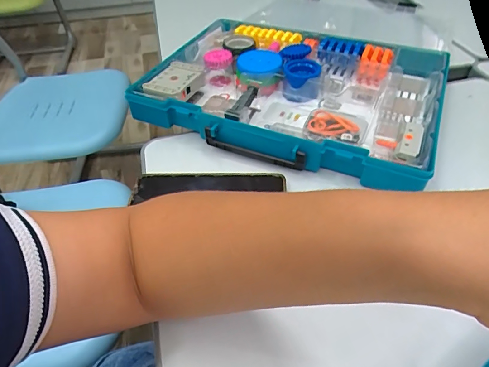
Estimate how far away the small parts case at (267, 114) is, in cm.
46.3
